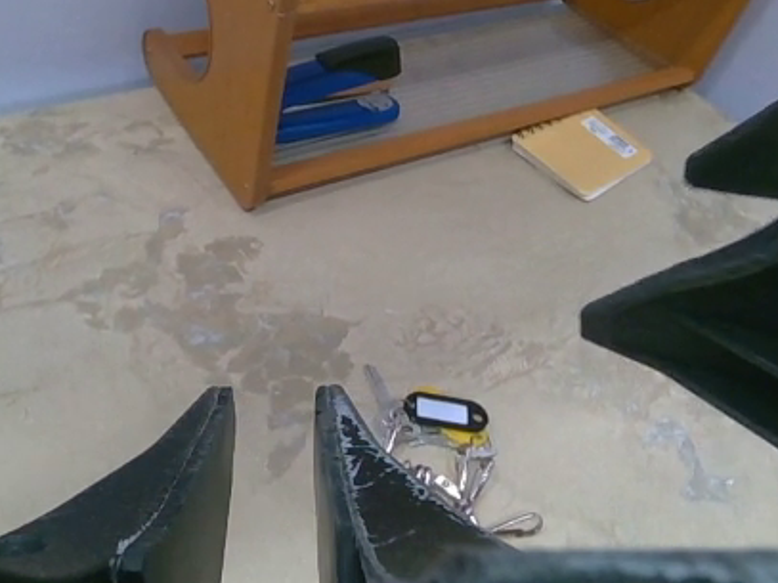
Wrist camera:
the blue stapler lateral offset: 12 millimetres right
fingertips to the blue stapler along approach axis: 394 millimetres
